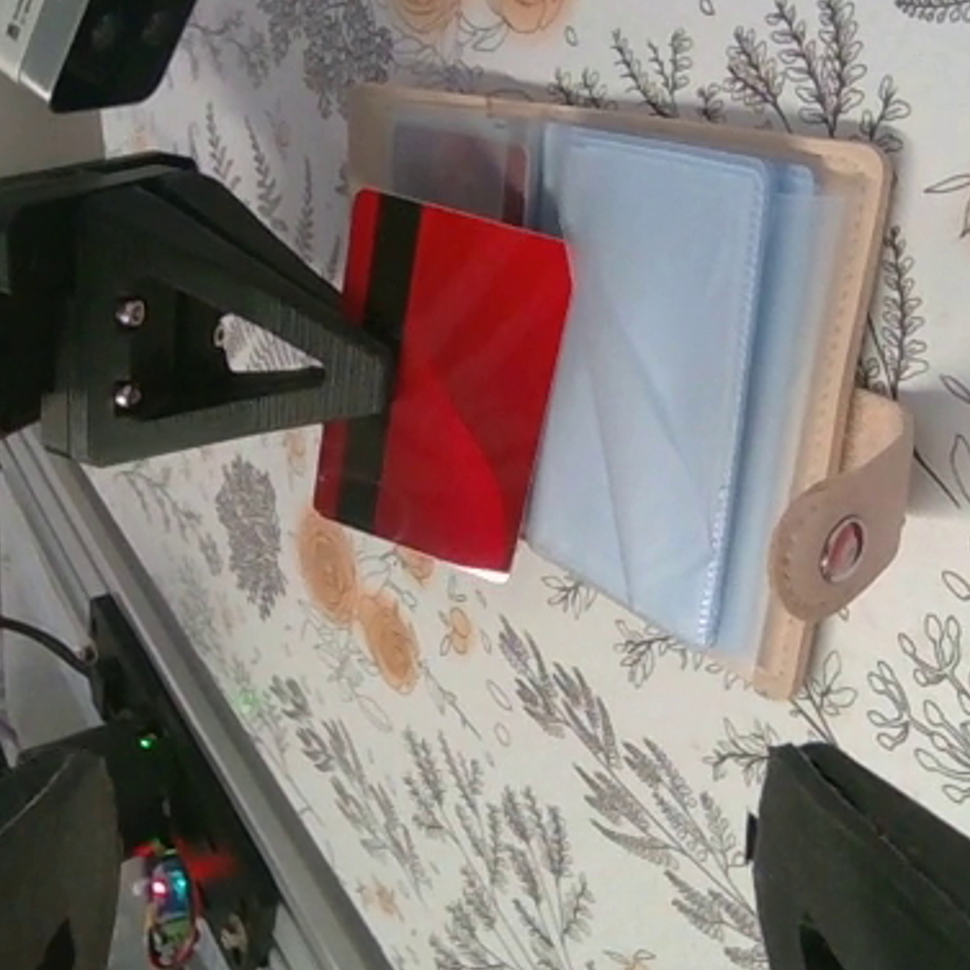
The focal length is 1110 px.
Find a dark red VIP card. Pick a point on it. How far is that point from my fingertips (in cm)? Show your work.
Where the fingertips would meet: pixel (449, 806), depth ≈ 9.5 cm
Dark red VIP card: pixel (456, 276), depth ≈ 24.7 cm
Ahead = object depth − fingertip depth = 24.7 − 9.5 = 15.2 cm
Right of the fingertips ≈ 0.5 cm
Down from the fingertips ≈ -6.4 cm
Distance = √(ahead² + right² + down²) = √(15.2² + 0.5² + (-6.4)²) = 16.5 cm
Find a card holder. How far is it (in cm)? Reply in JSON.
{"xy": [811, 569], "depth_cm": 15.3}
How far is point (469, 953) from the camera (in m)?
0.34
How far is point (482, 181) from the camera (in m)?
0.25
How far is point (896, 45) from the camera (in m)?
0.17
